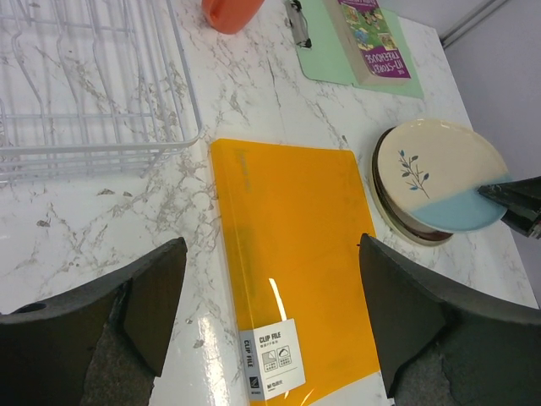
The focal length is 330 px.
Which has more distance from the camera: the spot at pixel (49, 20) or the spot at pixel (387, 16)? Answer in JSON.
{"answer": "spot at pixel (387, 16)"}
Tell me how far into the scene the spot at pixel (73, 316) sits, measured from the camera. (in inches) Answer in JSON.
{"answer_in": 2.7}
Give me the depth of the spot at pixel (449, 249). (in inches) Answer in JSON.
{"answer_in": 22.7}
